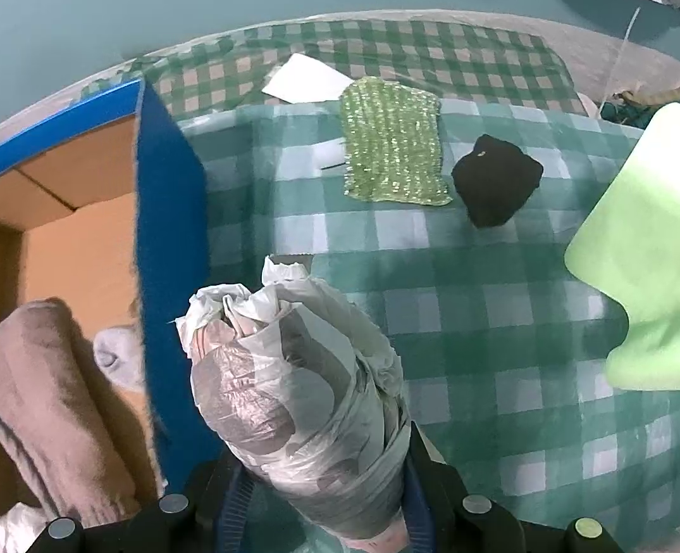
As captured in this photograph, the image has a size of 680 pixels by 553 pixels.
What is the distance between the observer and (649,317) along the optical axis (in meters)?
0.166

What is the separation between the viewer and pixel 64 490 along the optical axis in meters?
0.169

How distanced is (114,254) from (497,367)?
0.947 feet

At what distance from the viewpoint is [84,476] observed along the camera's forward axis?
0.174 meters

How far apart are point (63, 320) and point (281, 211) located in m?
0.186

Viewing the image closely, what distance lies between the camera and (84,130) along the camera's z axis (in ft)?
0.628

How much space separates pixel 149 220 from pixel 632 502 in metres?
0.383

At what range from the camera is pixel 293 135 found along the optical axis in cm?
28.5

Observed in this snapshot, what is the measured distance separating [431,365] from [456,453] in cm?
6.0

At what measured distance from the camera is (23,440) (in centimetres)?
18.8

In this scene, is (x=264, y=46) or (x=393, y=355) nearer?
(x=393, y=355)

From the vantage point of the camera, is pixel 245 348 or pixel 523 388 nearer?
pixel 245 348

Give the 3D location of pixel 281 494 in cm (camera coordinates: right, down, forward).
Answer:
(-1.4, 5.4, 8.5)

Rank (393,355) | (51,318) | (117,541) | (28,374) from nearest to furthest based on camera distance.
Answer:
(117,541), (393,355), (28,374), (51,318)

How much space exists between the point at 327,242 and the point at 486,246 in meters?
0.111

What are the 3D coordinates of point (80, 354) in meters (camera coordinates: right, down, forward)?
(-0.194, 0.052, 0.239)

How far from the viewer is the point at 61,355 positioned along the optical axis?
213 millimetres

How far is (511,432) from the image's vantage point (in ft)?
0.740

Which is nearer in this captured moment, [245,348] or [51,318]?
[245,348]

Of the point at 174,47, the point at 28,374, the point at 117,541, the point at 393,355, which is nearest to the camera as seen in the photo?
the point at 117,541

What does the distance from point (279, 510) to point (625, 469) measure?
10.38 inches

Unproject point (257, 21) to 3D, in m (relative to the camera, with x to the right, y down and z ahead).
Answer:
(-0.163, -0.549, 0.683)

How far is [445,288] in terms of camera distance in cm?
25.3
